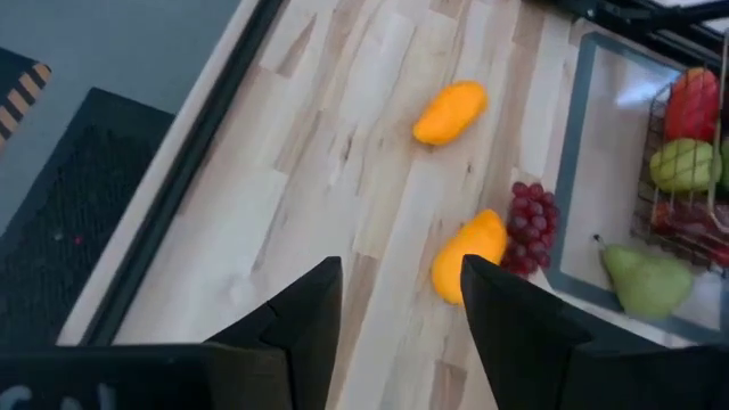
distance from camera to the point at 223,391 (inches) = 1.5
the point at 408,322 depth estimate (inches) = 16.1
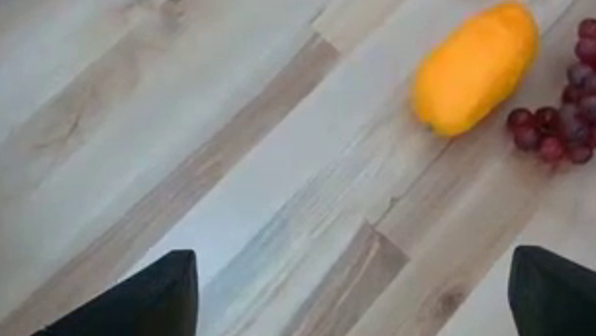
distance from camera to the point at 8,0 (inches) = 18.8
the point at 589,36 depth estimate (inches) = 17.6
